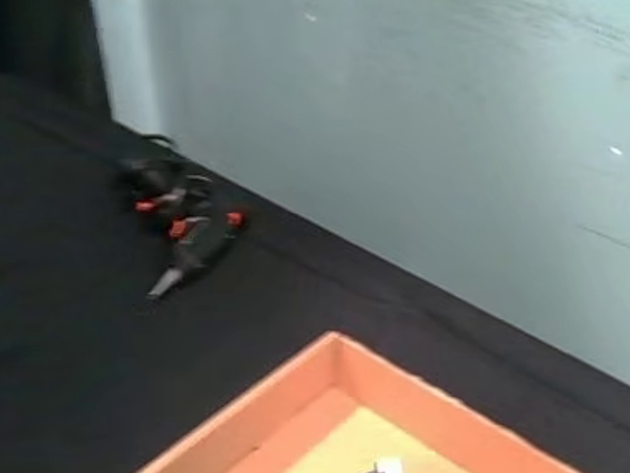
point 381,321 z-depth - 44 cm
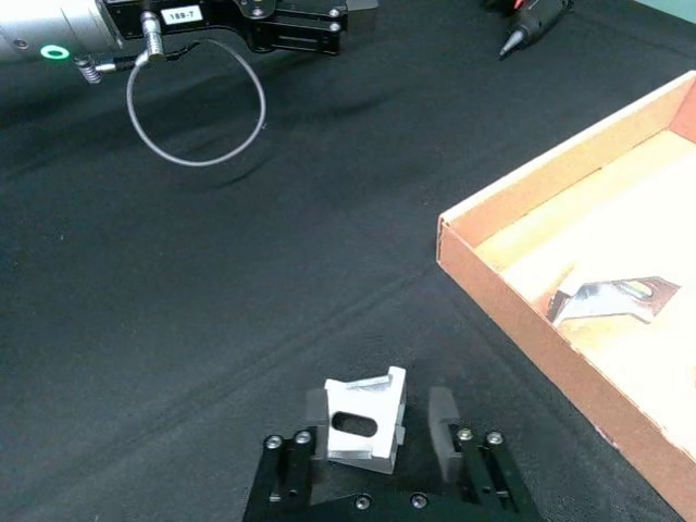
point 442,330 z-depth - 22 cm
